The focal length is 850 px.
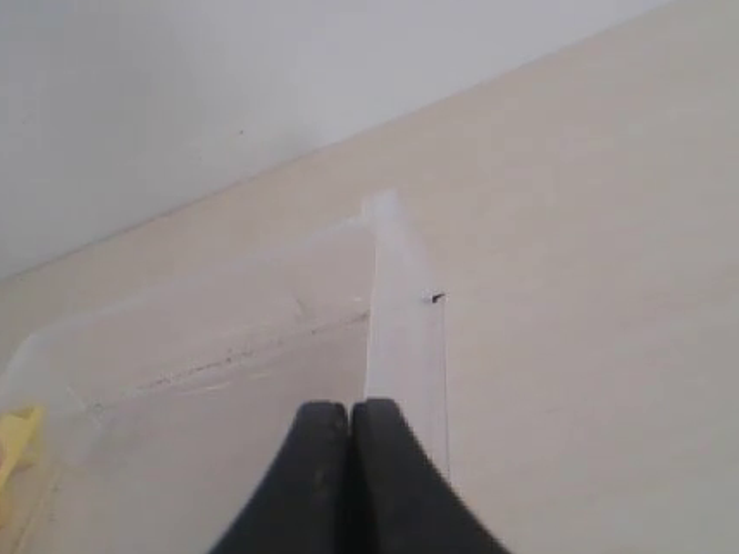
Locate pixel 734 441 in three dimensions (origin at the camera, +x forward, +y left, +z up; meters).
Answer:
(0.322, -0.133, -0.060)

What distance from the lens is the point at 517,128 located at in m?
0.577

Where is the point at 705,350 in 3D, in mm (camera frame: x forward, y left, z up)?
(361, -138, -30)

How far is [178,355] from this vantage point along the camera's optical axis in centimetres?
50.0

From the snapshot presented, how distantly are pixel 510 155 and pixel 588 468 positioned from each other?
26.1 centimetres

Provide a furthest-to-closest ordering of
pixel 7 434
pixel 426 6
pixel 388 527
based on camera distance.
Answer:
pixel 426 6, pixel 7 434, pixel 388 527

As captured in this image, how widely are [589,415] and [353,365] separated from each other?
0.130m

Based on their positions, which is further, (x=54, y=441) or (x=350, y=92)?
(x=350, y=92)

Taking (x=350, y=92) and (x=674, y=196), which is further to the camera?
(x=350, y=92)

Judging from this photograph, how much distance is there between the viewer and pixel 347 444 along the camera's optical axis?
0.103 meters

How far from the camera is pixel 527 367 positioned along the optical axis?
1.287ft

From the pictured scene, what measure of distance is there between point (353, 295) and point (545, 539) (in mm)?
171

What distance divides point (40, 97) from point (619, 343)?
473 millimetres

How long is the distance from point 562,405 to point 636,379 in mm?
32

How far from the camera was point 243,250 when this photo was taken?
59.4 cm

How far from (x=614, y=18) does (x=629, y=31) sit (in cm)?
2.3

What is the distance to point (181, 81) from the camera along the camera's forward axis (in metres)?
0.639

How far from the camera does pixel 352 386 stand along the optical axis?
1.404ft

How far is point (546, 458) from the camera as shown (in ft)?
1.145

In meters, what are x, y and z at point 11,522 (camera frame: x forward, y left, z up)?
(0.435, 0.181, -0.124)

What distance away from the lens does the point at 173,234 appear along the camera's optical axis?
26.01 inches

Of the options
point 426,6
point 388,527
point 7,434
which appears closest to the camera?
point 388,527

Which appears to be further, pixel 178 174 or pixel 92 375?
pixel 178 174
